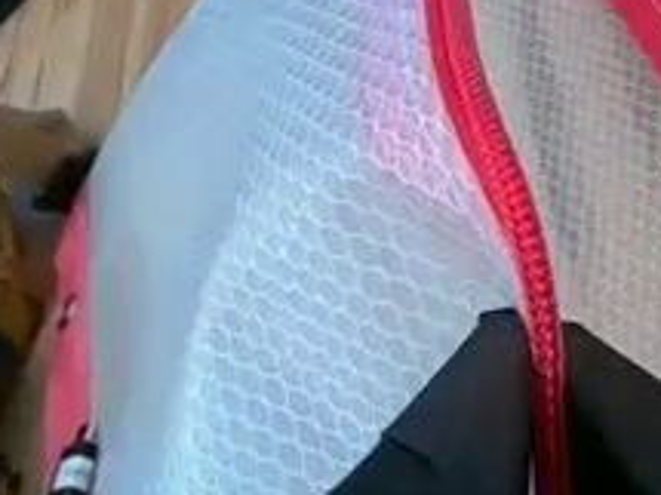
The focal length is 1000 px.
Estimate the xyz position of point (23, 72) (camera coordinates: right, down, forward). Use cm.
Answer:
(-16.8, -9.8, 56.7)

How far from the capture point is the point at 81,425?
1.015 feet

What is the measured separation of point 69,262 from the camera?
0.368 meters

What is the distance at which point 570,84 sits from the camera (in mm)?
218

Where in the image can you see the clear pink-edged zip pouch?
(462,225)

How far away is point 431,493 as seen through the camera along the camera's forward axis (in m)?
0.066

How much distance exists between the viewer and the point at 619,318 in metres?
0.187

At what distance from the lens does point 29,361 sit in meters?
0.375

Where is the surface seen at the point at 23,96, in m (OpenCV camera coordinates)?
(-0.162, -0.081, 0.546)

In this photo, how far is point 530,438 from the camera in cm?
8.5

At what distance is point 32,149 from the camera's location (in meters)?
0.404

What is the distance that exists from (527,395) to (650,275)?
0.362ft
